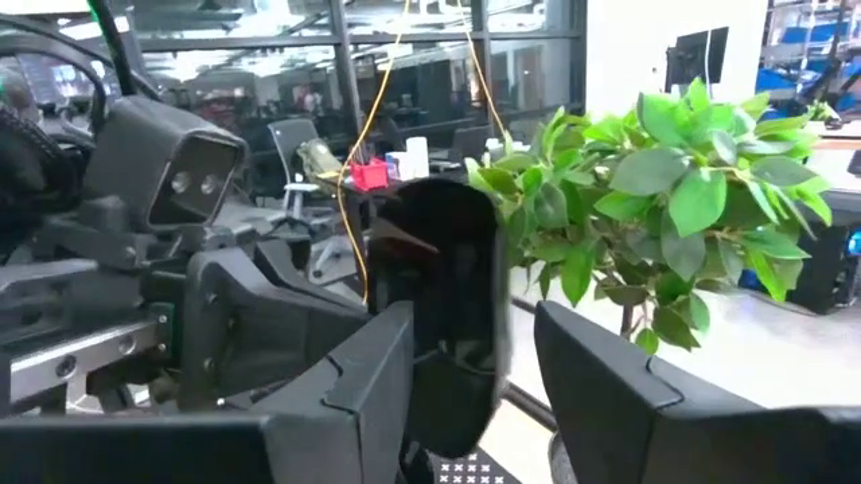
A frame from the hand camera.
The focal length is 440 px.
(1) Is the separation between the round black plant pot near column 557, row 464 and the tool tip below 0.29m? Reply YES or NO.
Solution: NO
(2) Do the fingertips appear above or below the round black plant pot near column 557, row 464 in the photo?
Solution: above
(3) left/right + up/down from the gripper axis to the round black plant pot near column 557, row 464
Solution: 0.102m right, then 0.291m down
